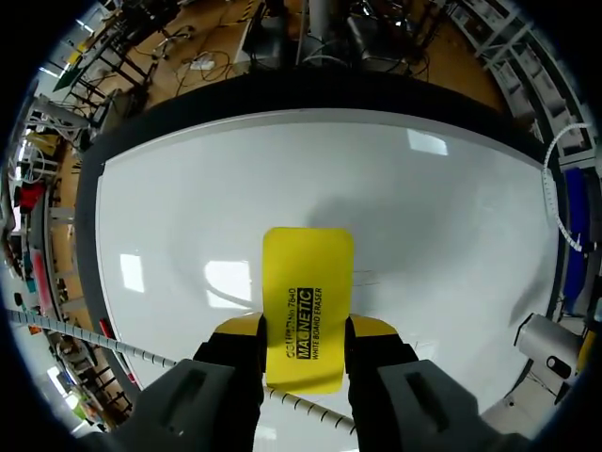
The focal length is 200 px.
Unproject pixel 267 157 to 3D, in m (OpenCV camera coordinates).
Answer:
(-0.034, -0.065, 0.167)

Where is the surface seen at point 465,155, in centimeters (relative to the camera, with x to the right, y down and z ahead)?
(17.8, -8.3, 15.7)

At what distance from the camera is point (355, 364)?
6.3 cm

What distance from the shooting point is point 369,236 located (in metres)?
0.165

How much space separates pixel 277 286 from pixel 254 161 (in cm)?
12.1

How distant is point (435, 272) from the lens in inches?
6.38

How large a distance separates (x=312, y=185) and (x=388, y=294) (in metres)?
0.119

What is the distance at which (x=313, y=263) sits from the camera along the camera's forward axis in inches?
3.69

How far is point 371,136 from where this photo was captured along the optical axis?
0.532ft

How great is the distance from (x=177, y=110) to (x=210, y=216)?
0.495ft

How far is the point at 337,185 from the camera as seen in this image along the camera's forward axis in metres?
0.165

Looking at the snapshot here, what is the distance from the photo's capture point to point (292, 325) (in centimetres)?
9.2

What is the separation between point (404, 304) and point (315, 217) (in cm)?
12.0

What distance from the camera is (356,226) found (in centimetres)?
16.5

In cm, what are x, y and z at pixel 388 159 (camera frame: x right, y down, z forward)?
(7.5, -6.5, 16.2)

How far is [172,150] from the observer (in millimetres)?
172

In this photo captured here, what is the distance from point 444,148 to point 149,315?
39.9cm

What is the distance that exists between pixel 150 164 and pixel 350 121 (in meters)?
0.228
